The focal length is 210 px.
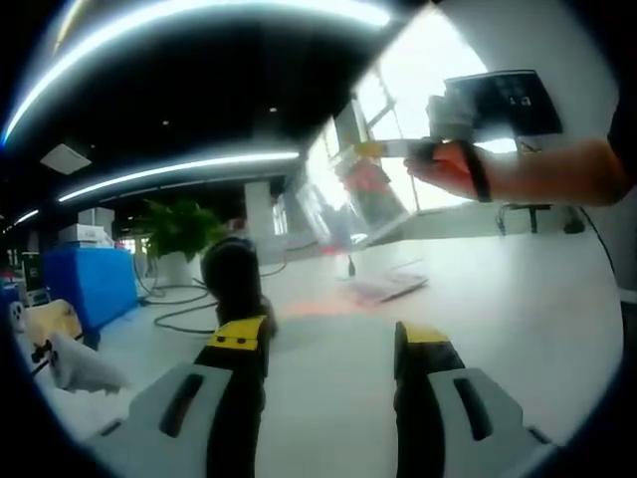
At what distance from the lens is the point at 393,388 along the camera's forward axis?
14.4 centimetres

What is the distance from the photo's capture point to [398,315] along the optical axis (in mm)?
288

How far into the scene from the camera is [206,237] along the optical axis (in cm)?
63.4

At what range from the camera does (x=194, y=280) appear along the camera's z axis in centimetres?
64.0

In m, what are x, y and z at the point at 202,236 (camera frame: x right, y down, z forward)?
(-0.415, -0.017, 0.623)

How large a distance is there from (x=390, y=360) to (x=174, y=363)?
0.870 ft

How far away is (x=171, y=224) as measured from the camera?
1.819ft

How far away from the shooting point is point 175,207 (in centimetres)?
58.6

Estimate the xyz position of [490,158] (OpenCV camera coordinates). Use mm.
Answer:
(207, -104, 190)

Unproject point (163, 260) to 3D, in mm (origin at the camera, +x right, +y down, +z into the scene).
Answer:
(-575, 66, 582)

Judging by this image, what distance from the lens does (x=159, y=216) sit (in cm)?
53.5

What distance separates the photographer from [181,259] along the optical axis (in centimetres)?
59.7

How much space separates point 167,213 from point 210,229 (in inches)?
6.70

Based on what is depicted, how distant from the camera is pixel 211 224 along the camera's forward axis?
2.128 ft
